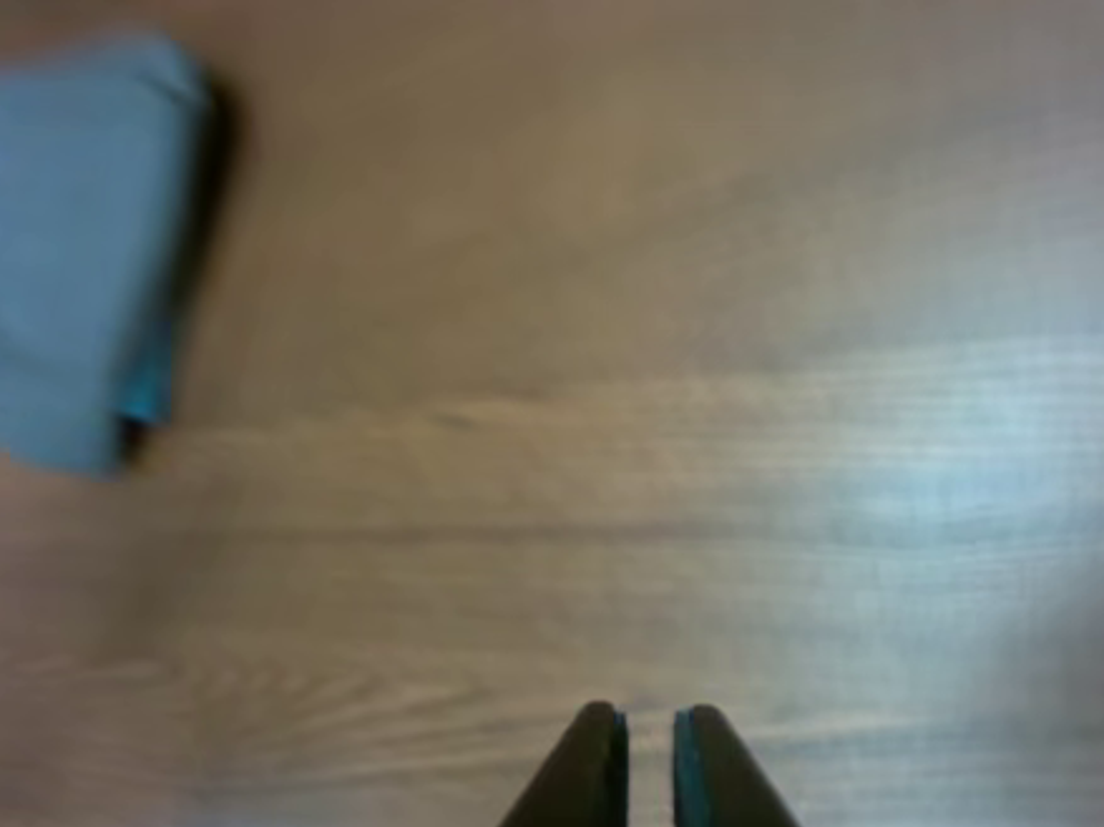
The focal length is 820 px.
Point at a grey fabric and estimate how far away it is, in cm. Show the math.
Pixel: (31, 192)
Edges: (23, 459), (33, 62)
Size in pixels = √((33 − 23)² + (459 − 62)²) = 397 px
Physical size ≈ 26.9 cm
Distance from the camera = focal length × physical size / size in pixels = 820 × 26.9 / 397 = 55.6 cm
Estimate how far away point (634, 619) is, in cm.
42.2
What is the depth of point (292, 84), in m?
0.57
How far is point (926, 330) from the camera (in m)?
0.37
